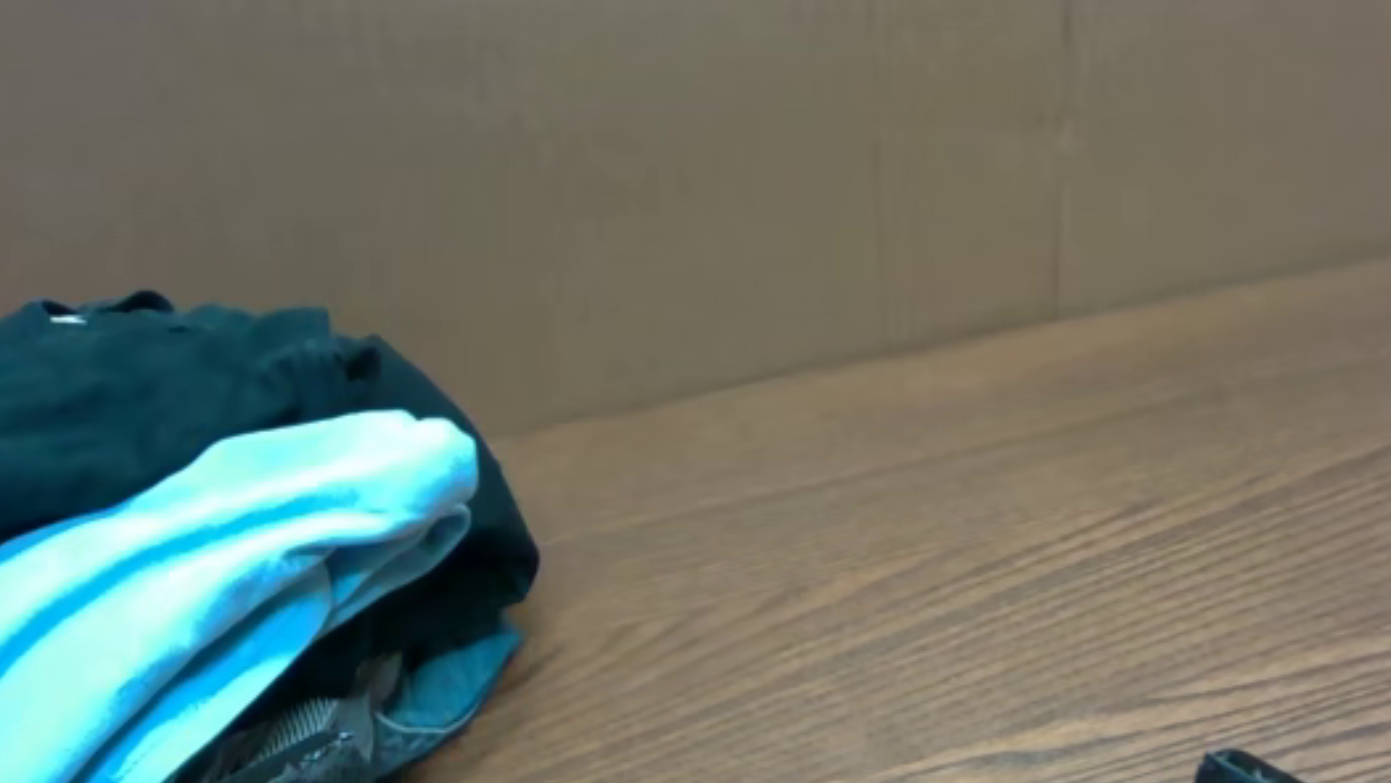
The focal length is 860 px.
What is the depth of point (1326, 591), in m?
0.365
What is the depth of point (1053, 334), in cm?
64.6
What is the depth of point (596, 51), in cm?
50.5
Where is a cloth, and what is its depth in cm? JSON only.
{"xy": [128, 622], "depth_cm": 23.3}
